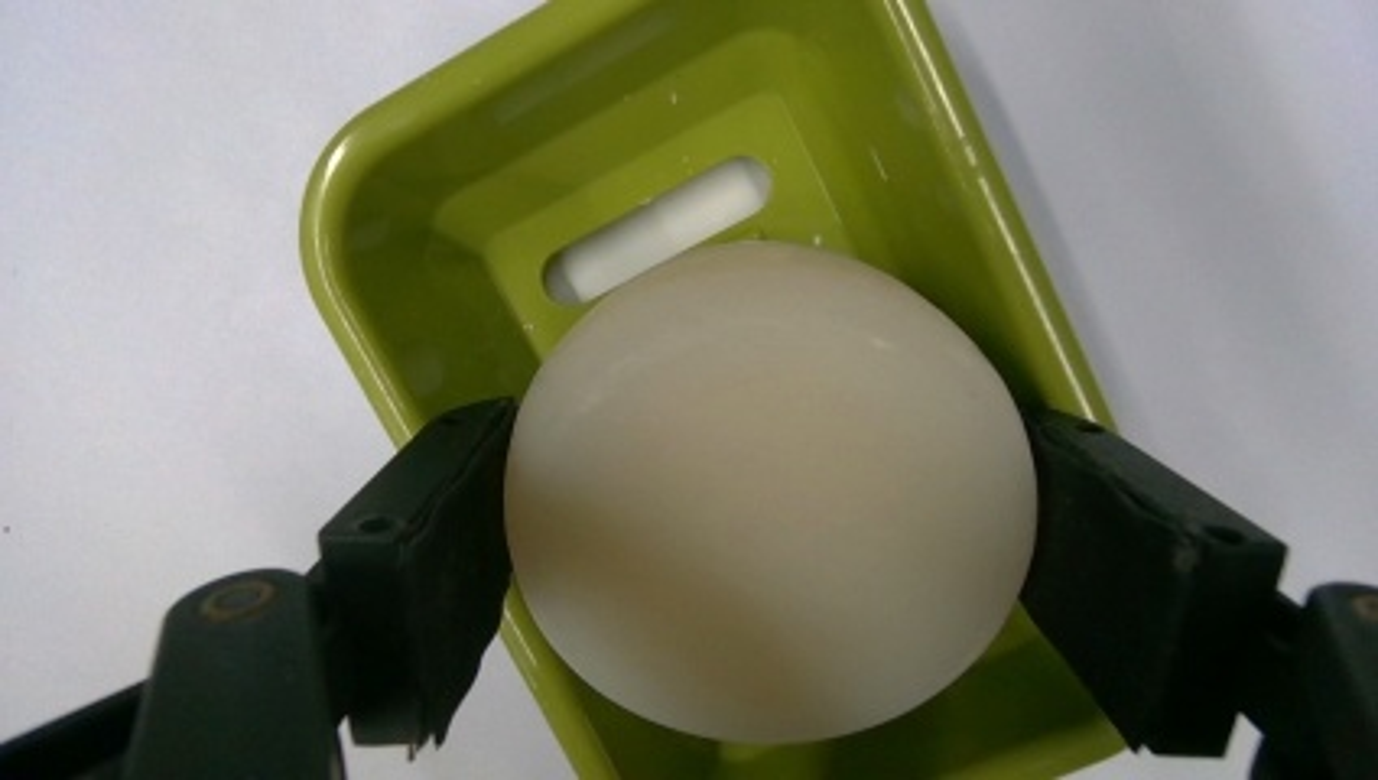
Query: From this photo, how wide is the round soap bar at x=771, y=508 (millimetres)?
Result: My estimate is 59 mm.
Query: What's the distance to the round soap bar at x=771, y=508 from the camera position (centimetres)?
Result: Estimated at 7.6 cm.
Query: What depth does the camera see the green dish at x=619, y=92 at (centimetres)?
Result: Looks like 10.8 cm.
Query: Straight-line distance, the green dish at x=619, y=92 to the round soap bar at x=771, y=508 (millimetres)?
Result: 69 mm or so.
